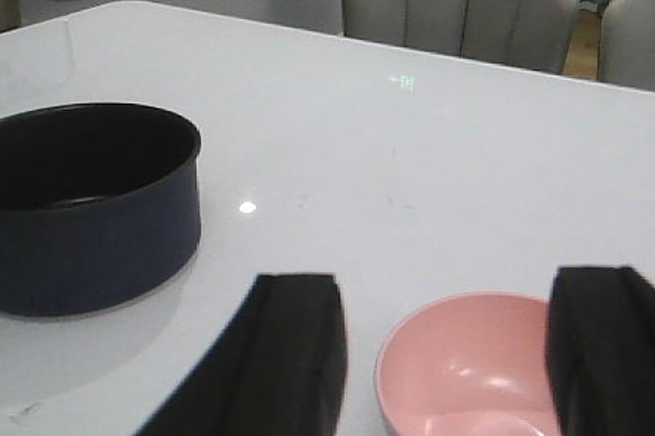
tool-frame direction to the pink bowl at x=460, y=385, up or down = down
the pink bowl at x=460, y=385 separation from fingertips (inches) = 13
